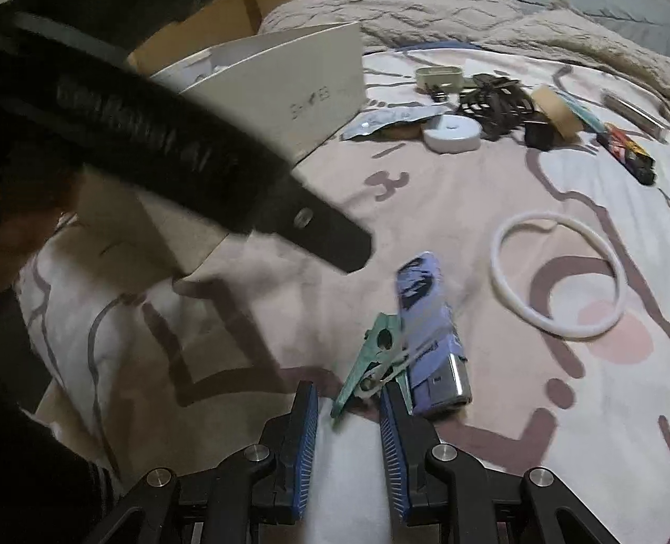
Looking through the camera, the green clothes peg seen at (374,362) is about 124mm away.
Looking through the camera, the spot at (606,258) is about 137mm away.
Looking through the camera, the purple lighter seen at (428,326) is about 125mm away.
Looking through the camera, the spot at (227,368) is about 143mm away.
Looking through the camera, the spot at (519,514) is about 53mm away.
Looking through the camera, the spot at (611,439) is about 77mm away.
